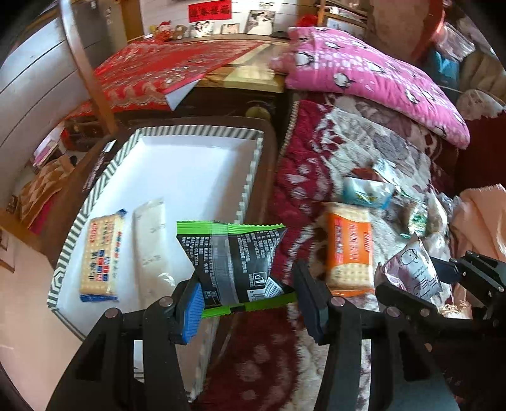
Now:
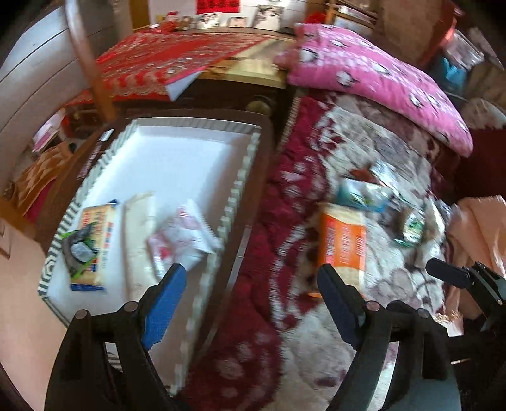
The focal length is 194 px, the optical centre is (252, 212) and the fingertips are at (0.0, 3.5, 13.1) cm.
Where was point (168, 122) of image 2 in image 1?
[170, 131]
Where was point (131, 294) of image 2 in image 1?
[145, 302]
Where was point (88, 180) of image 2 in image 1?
[94, 190]
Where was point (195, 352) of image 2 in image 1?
[212, 357]
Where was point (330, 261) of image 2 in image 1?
[340, 258]
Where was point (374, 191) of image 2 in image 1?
[378, 188]
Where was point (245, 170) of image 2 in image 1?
[251, 175]
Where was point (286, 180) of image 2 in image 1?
[291, 183]
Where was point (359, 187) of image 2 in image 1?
[363, 185]
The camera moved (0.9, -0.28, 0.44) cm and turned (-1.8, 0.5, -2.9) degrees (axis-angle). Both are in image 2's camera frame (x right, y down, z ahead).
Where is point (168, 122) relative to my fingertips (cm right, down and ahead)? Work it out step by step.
In image 1: (170, 131)
Lens distortion: too large to triangulate
Depth ≈ 27.0 cm
Right of the camera ≈ -13.7 cm
Down from the camera ≈ -14.8 cm
From the fingertips = (right, down, depth) - fingertips = (-13.7, -14.8, 27.0) - (0.0, 3.5, 13.1) = (-13.7, -18.3, 13.9) cm
Would closing now pinch that exact spot? no
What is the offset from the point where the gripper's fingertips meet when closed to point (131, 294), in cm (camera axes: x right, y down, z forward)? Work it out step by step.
In image 1: (145, 302)
Lens distortion: too large to triangulate
Depth ≈ 15.5 cm
Right of the camera ≈ -12.1 cm
Down from the camera ≈ 8.2 cm
From the fingertips = (right, down, depth) - fingertips = (-12.1, 8.2, 15.5) - (0.0, 3.5, 13.1) = (-12.1, 4.7, 2.4) cm
Would closing now pinch that exact spot? no
